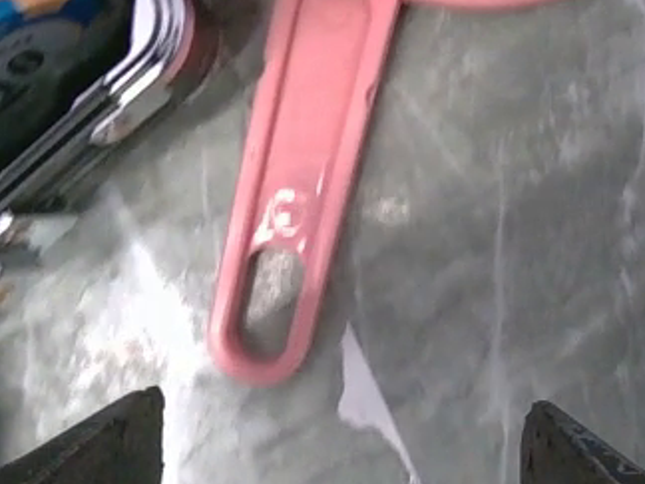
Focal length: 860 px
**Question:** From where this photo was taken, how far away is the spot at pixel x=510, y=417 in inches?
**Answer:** about 6.7 inches

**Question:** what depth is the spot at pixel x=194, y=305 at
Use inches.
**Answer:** about 7.2 inches

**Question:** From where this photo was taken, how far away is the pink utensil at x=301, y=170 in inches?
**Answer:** about 6.8 inches

